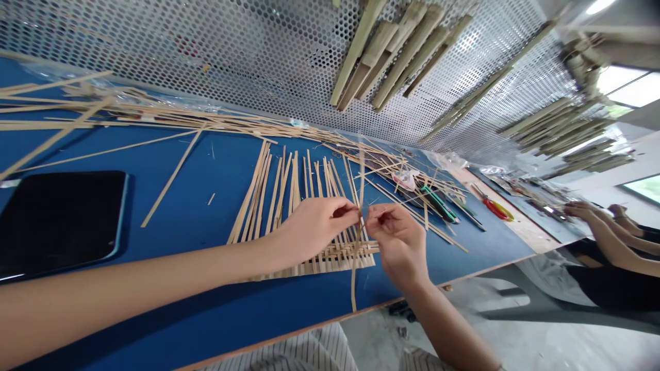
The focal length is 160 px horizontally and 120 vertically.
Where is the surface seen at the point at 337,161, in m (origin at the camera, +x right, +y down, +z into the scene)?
(0.013, -0.084, 0.434)

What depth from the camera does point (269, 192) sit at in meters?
0.289

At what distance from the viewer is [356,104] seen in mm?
507

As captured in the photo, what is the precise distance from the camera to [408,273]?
0.162m

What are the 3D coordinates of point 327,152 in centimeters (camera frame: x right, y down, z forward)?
(-1.5, -12.1, 45.6)

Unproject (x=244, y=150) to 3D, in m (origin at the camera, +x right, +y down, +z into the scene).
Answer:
(-0.186, -0.096, 0.341)

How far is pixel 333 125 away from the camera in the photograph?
0.567m

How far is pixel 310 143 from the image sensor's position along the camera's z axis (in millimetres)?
457

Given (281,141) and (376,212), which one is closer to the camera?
(376,212)

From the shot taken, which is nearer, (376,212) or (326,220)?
(326,220)

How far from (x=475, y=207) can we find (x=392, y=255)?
1.927 feet

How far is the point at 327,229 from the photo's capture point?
15.7 centimetres

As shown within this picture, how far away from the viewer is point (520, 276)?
3.802ft

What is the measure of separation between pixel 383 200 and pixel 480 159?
1.289 meters

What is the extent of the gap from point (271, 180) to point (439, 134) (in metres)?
0.769

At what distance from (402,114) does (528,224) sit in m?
0.767

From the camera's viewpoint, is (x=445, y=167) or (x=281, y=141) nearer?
(x=281, y=141)

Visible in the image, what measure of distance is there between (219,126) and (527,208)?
4.382 ft

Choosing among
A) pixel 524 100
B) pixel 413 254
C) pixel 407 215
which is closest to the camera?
pixel 413 254

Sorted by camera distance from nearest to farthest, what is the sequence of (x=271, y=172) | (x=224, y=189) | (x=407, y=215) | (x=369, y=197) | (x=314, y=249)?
(x=314, y=249) < (x=407, y=215) < (x=224, y=189) < (x=271, y=172) < (x=369, y=197)

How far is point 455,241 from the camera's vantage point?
1.237ft

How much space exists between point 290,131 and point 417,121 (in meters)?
0.489

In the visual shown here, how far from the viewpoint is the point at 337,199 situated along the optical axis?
0.183 meters
